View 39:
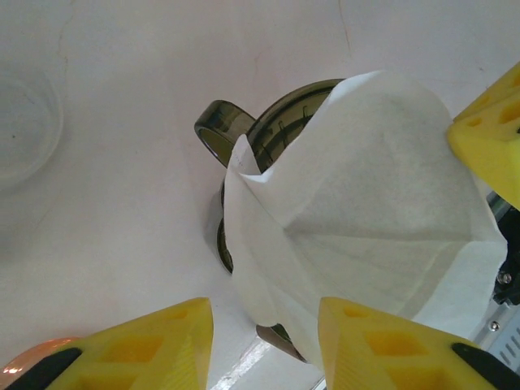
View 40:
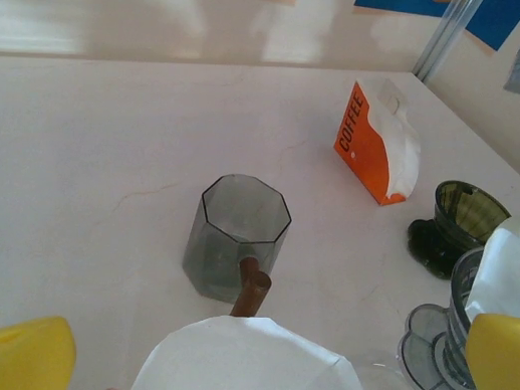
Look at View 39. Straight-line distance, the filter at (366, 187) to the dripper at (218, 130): 6 cm.
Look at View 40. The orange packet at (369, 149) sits 55 cm from the camera.
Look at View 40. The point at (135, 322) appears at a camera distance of 36 cm.
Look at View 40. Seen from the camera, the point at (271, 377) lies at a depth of 18 cm.
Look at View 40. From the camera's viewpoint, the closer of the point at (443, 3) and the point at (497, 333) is the point at (497, 333).
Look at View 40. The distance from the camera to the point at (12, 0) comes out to 53 cm.
